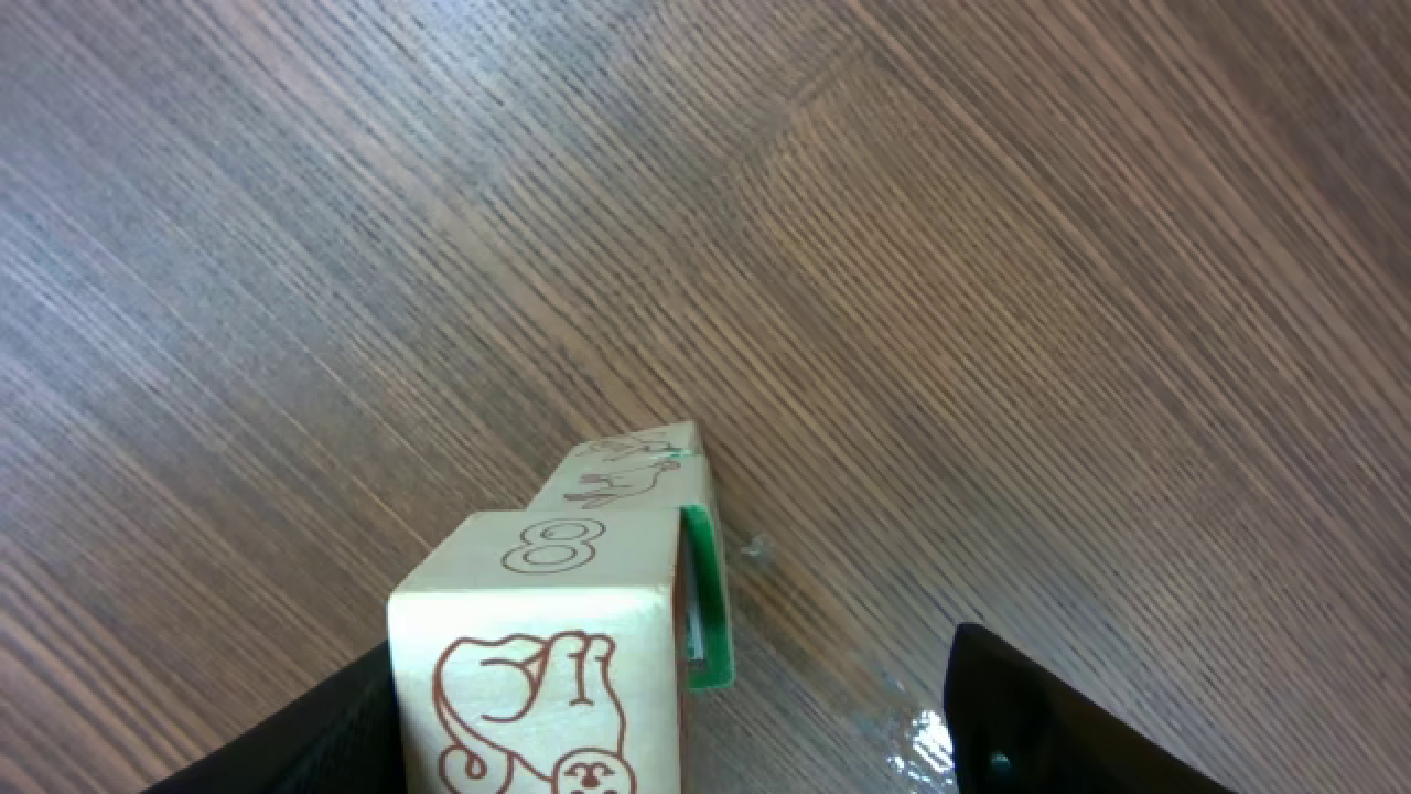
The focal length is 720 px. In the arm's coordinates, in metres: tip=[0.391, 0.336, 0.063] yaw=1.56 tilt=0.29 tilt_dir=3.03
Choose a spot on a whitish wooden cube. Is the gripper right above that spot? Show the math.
Whitish wooden cube: pixel (536, 631)
Spot straight below the gripper: (697, 657)
Gap right in the picture ~ -0.016 m
Gap up in the picture ~ 0.015 m
Picture right, in the arm's axes = (cos(yaw), sin(yaw)) = (cos(1.56), sin(1.56)) = (0.011, 1.000)
Picture up, in the arm's axes = (-sin(yaw), cos(yaw)) = (-1.000, 0.011)
Move = gap right * picture right + gap up * picture up = -0.016 * (0.011, 1.000) + 0.015 * (-1.000, 0.011) = (-0.015, -0.016) m
Goal = tip + move = (0.391, 0.336) + (-0.015, -0.016) = (0.376, 0.320) m
Distance to move = sqrt((-0.015)**2 + (-0.016)**2) = 0.022 m
Lined up (within 0.02 m)? 0.022 >= 0.02, so no
